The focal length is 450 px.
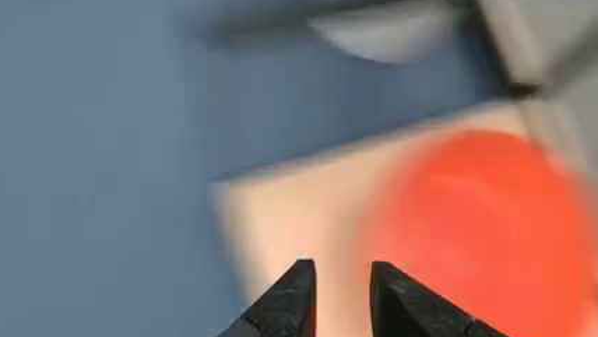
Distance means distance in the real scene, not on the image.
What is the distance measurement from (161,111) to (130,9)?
9.4cm

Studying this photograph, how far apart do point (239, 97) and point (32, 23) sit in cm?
16.2

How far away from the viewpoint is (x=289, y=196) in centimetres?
28.4

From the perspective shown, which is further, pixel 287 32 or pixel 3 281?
pixel 287 32

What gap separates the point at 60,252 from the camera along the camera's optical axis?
0.29 metres

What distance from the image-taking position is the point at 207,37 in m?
0.37

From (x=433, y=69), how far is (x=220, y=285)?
24.5cm

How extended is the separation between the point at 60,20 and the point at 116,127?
0.319ft

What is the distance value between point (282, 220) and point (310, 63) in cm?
15.1

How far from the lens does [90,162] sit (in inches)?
12.56

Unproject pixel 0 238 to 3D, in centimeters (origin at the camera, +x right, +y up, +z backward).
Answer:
(-19.5, -4.6, -28.9)

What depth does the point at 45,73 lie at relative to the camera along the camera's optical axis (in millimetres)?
335

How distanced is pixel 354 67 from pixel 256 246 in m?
0.18

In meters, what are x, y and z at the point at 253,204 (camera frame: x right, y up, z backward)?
(-0.028, -0.023, -0.279)

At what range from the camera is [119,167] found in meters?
0.32

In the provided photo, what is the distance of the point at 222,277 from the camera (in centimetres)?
30.0

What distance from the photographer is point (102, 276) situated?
0.29m

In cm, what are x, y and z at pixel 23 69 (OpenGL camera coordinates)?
(-20.0, 7.2, -33.1)

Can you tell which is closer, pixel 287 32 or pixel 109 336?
pixel 109 336

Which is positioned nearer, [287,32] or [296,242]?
[296,242]

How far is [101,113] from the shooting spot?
1.095 ft
